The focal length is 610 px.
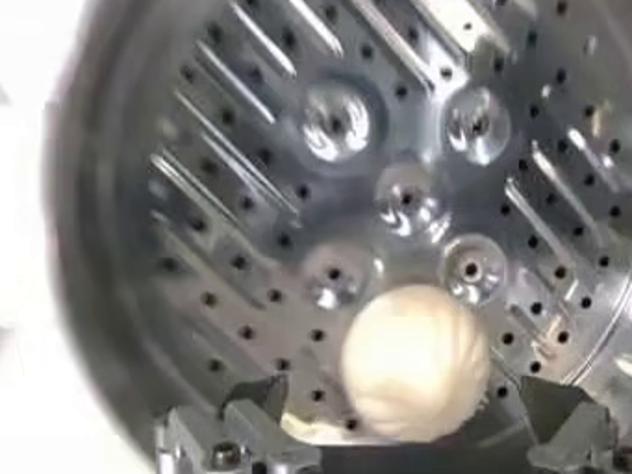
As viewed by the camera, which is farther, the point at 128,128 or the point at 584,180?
the point at 584,180

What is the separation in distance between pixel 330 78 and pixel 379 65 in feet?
0.083

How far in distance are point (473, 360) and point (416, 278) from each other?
5.5cm

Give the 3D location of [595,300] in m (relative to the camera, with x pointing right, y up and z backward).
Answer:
(0.158, -0.036, -0.328)

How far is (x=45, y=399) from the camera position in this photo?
0.453 m

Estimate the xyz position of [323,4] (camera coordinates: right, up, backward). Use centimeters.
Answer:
(0.4, 11.1, -29.3)

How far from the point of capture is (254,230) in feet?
1.010

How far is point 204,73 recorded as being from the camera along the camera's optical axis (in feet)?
0.953

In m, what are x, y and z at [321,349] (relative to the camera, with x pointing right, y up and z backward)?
(0.004, -0.059, -0.320)

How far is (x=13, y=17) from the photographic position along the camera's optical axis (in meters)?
0.420

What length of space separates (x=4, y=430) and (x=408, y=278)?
32.3cm

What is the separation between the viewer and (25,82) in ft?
1.396

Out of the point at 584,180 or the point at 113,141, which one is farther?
the point at 584,180

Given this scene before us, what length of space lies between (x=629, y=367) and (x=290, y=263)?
18.9 cm

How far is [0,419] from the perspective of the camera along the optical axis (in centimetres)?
45.1

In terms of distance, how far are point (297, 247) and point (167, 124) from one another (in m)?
0.085

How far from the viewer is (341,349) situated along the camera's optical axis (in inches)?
12.45

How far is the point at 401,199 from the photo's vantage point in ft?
1.026

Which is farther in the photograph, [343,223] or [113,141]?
[343,223]

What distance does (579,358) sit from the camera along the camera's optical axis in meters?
0.334

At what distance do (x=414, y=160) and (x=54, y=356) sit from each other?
30.2 cm
